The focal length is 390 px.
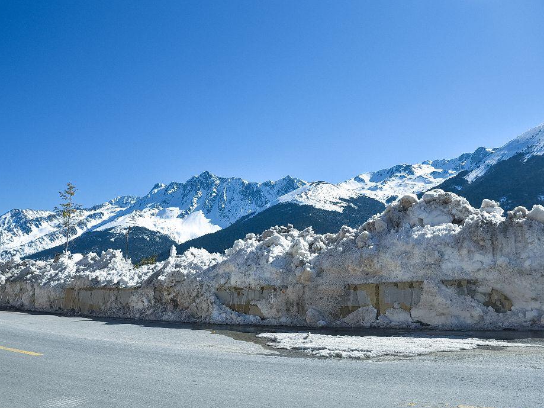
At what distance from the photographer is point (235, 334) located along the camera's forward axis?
10.5 m

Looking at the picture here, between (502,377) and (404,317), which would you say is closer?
(502,377)

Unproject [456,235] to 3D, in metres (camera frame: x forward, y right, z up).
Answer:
(10.30, 4.82, -0.82)

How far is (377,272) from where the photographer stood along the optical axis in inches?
428

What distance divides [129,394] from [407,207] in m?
9.83

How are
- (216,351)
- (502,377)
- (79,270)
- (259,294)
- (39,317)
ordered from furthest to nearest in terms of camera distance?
(79,270)
(39,317)
(259,294)
(216,351)
(502,377)

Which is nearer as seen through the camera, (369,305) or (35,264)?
(369,305)

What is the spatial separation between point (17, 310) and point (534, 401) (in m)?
20.9

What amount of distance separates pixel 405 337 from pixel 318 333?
2.27 metres

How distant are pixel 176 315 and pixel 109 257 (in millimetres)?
6081

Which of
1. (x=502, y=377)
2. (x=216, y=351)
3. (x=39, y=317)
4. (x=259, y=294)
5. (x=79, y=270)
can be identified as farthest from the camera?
(x=79, y=270)

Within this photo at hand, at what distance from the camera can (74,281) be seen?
1696cm

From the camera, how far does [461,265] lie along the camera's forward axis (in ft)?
32.4

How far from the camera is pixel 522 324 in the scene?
8977 millimetres

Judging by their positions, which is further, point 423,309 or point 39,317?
point 39,317

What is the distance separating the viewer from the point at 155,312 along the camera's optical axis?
14.3m

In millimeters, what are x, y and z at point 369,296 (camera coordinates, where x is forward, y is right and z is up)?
(10812, 2695, -2557)

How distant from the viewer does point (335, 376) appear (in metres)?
5.68

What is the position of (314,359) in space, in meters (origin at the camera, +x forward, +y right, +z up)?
(6.97, 0.75, -2.78)

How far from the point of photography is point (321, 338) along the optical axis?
8.97 m

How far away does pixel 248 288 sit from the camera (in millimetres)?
12662

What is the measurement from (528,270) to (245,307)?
7.79 meters

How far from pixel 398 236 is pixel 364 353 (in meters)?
4.68
